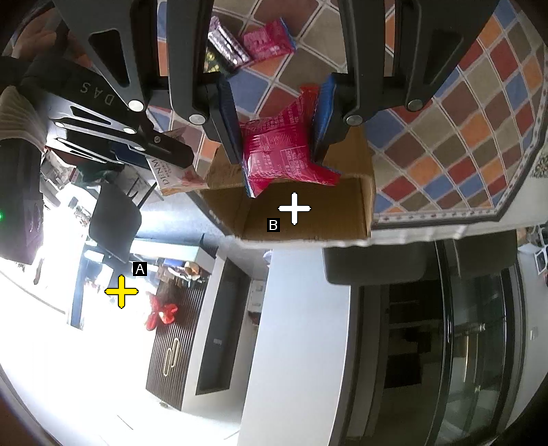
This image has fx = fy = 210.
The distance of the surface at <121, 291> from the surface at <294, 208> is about 3.79 m.
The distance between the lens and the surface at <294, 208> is 0.39 m.
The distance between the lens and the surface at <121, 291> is 2.69 m.
